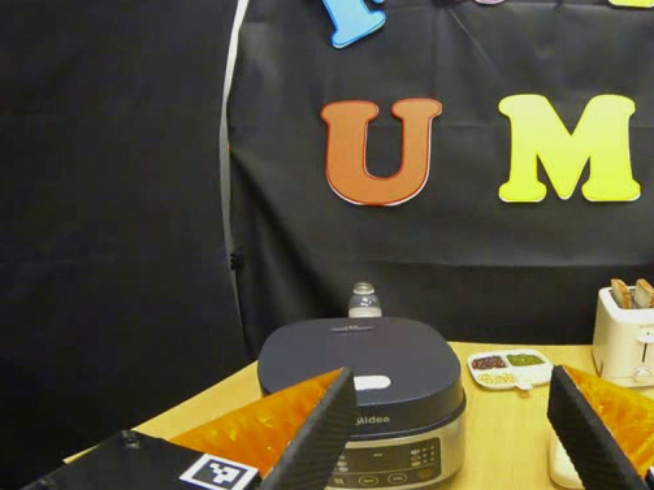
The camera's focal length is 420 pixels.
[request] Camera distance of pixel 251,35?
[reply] 1.055 metres
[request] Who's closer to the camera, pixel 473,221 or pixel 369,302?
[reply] pixel 369,302
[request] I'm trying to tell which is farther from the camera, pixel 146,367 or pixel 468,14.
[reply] pixel 146,367
